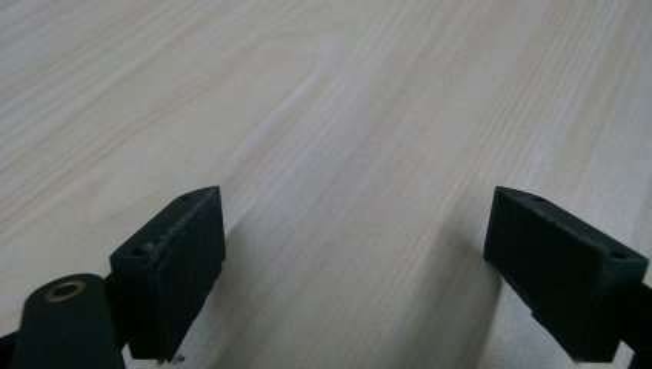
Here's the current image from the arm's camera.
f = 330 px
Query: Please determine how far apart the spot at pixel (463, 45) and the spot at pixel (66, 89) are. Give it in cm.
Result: 16.5 cm.
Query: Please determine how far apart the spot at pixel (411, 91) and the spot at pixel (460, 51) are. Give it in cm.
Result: 3.3 cm.
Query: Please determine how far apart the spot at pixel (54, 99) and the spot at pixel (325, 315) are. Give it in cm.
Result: 13.2 cm.
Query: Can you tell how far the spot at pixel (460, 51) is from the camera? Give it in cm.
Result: 14.3 cm.
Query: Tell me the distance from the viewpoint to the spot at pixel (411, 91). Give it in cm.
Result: 13.3 cm.
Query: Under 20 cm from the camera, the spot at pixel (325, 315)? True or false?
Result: True.
